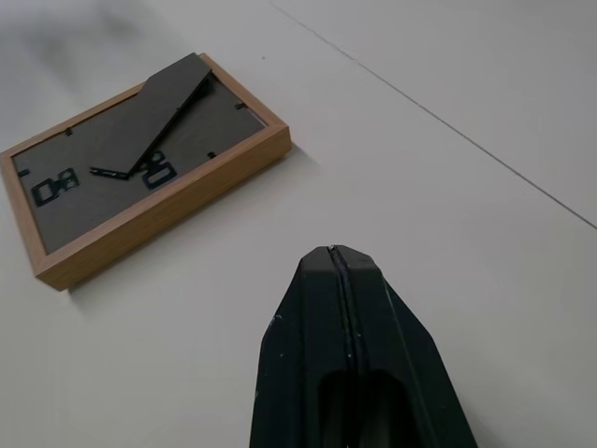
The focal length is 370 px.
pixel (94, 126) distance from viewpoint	0.26 m.
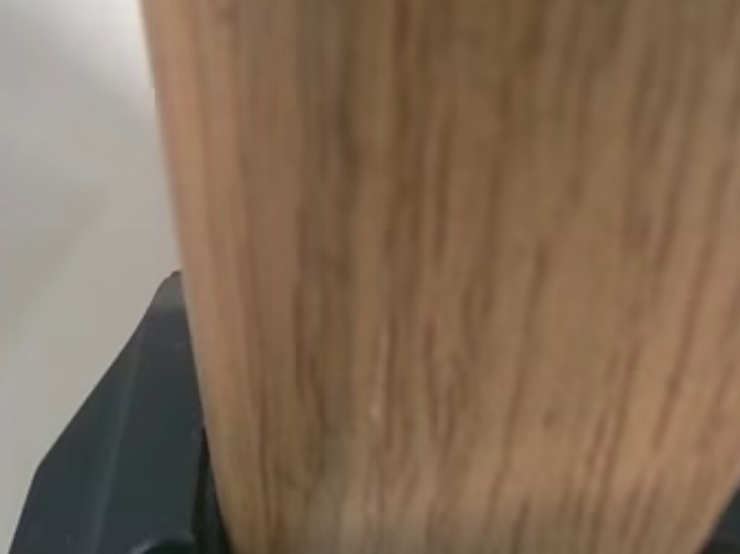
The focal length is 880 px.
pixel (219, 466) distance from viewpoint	0.06 m.
